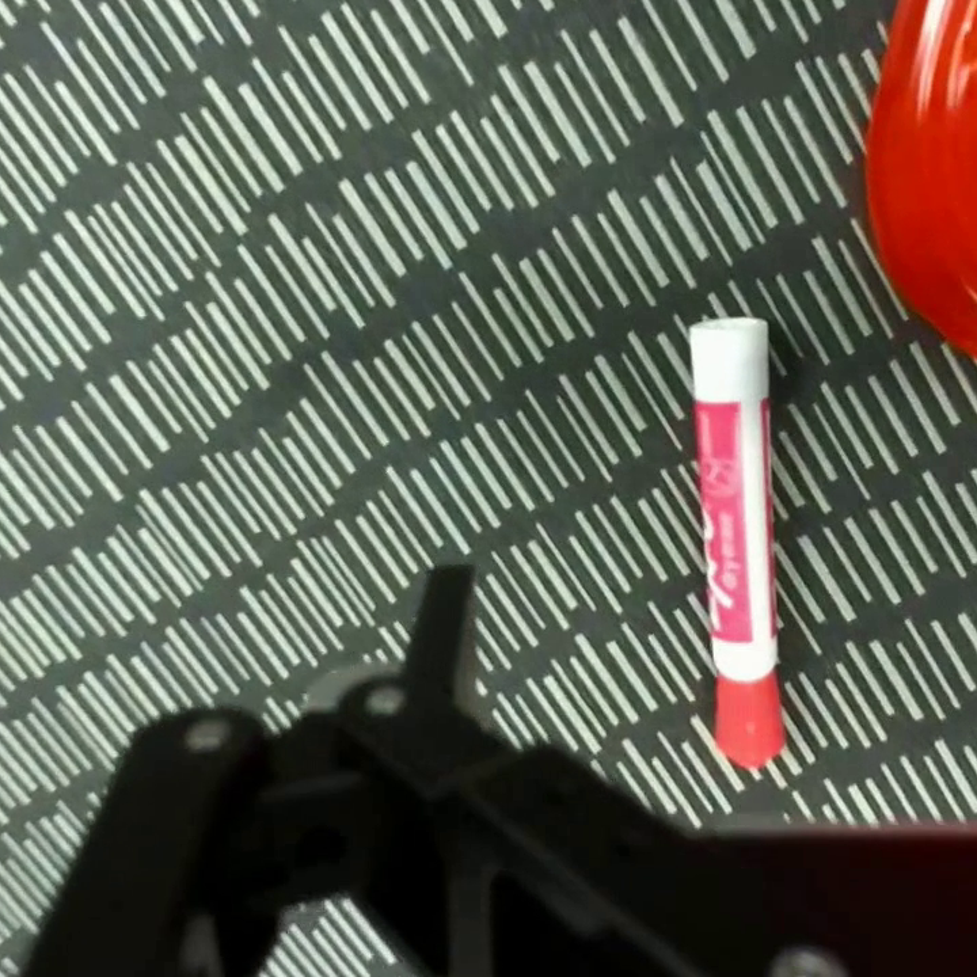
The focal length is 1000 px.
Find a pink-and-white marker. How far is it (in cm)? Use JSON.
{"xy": [729, 341], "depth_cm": 23.4}
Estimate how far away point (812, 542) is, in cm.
26.3
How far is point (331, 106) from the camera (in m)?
0.240
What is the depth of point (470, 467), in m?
0.265
